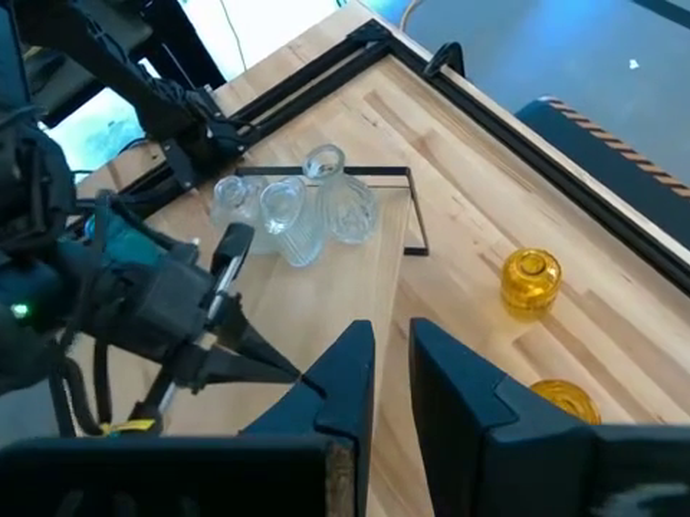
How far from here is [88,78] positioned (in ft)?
3.103

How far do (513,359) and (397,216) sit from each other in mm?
215

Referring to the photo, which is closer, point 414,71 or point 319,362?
point 319,362

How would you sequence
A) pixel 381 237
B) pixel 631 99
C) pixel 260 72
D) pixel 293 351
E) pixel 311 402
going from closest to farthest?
pixel 311 402
pixel 293 351
pixel 381 237
pixel 260 72
pixel 631 99

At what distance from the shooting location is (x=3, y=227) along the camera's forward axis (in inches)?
11.33

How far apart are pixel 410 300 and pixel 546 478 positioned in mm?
557

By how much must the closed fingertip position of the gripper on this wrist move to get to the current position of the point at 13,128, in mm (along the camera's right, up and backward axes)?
(-225, 103, -190)

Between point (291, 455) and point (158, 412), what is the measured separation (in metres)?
0.300

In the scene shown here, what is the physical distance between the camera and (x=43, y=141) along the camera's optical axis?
315 mm

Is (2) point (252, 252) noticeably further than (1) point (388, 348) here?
No

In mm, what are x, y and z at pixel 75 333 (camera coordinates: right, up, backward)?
(-167, -47, -288)

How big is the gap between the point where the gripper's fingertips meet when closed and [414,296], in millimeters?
497

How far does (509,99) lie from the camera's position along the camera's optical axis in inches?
70.31

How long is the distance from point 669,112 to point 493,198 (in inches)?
53.75

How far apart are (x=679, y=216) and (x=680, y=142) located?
11.73 inches

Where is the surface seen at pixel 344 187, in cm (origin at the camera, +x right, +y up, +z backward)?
(0.0, 6.4, -41.9)

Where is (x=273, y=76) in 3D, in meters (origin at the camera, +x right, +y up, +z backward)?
(-0.132, 0.338, -0.867)

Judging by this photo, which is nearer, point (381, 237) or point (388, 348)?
point (381, 237)

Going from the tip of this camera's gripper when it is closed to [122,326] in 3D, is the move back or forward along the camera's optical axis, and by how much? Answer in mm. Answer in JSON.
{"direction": "forward", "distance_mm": 198}

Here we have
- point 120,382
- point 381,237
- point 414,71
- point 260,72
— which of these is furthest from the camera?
point 260,72

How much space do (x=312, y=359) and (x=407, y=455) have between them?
0.174 metres

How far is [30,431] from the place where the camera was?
1.632 meters

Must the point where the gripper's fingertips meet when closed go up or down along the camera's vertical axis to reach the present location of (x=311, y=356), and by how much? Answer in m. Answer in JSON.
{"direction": "down", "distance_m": 0.075}

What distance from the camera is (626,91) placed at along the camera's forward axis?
5.430 ft

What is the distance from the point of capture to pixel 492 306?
0.566m

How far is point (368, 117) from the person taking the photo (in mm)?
762

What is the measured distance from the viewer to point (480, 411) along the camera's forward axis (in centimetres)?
6.4
